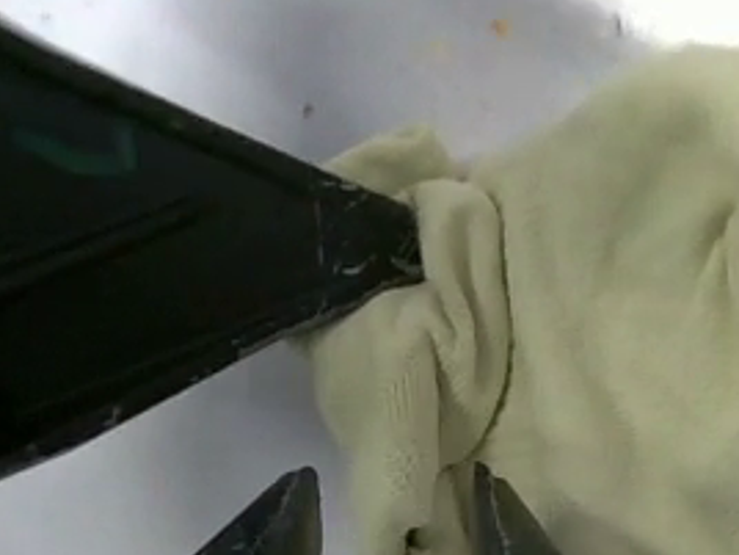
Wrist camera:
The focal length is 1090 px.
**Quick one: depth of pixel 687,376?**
It's roughly 15.3 centimetres from the lens.

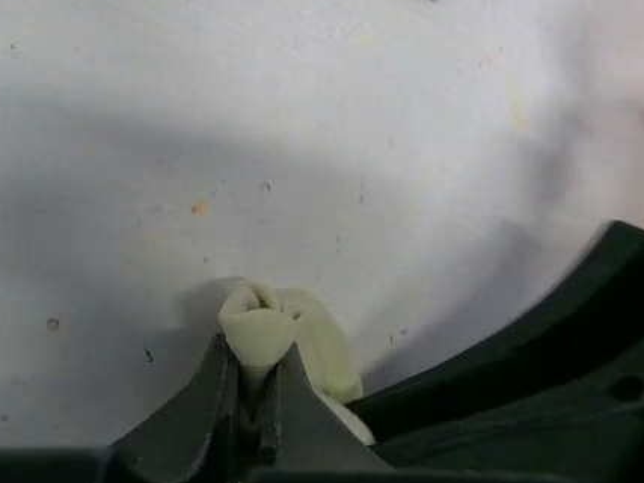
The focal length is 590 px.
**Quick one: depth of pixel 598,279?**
It's roughly 18.6 centimetres from the lens.

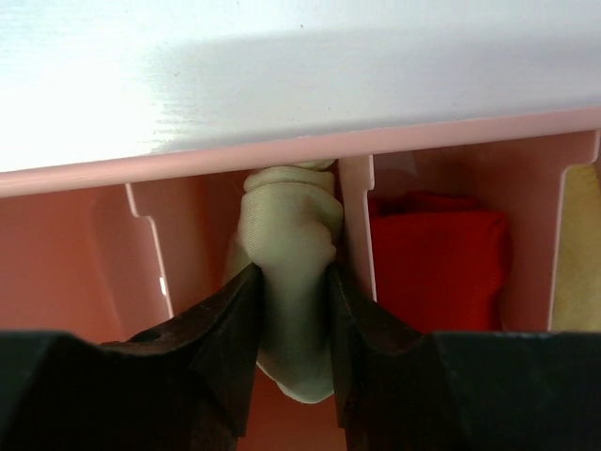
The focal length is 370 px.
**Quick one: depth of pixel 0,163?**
It's roughly 15.5 centimetres from the lens.

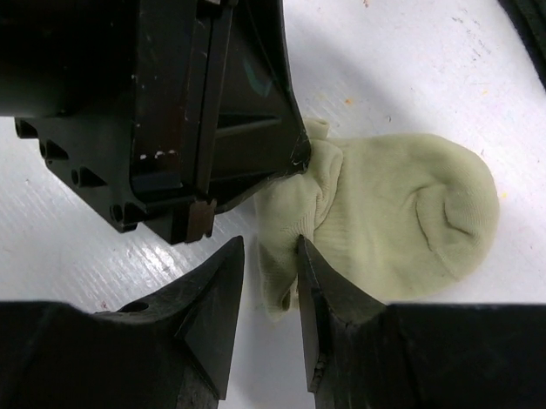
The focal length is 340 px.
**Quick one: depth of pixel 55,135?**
It's roughly 8.4 centimetres from the lens.

